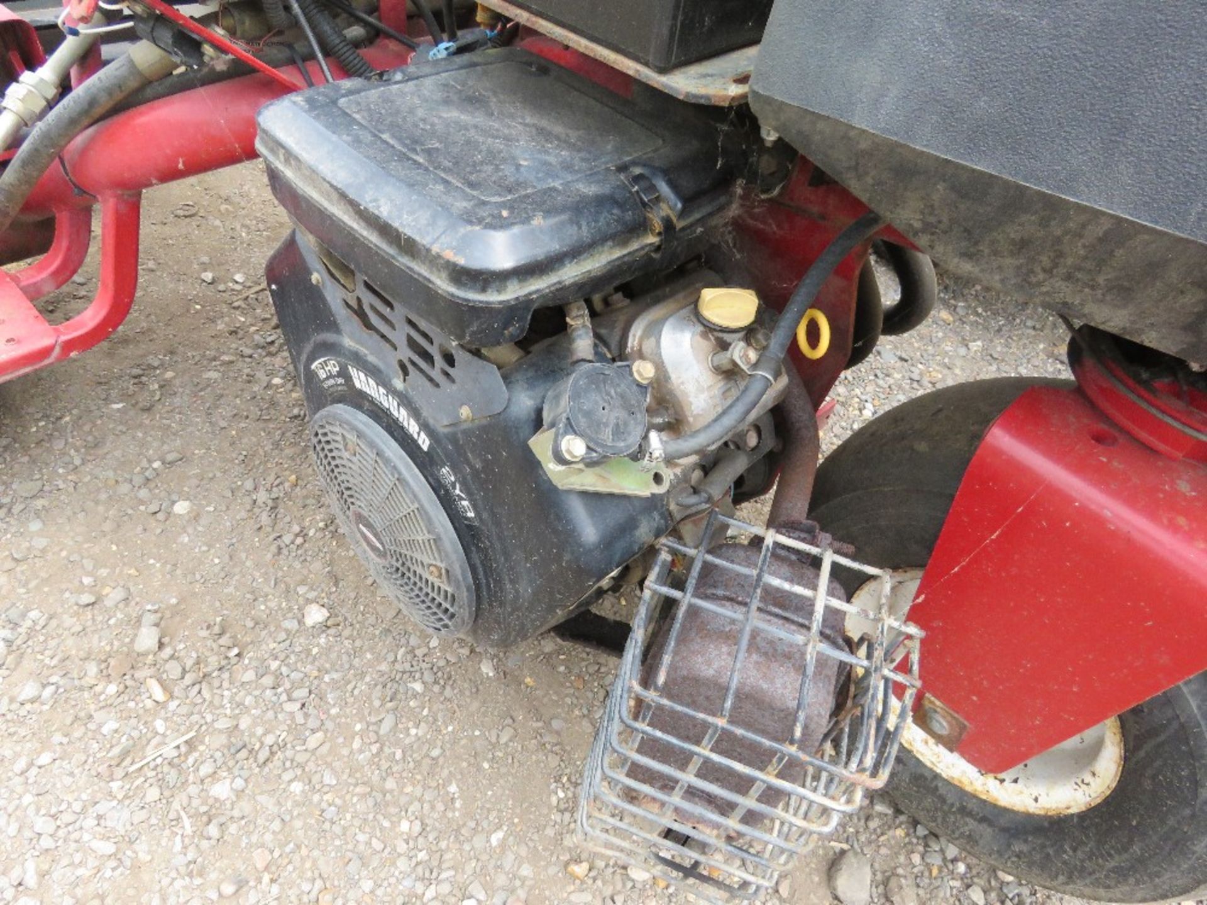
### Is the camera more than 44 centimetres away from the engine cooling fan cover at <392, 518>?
yes

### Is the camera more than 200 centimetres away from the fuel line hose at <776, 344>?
no

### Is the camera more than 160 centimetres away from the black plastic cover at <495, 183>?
no

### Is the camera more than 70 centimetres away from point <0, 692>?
yes

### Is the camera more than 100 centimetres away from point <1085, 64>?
no

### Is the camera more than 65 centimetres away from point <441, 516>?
yes

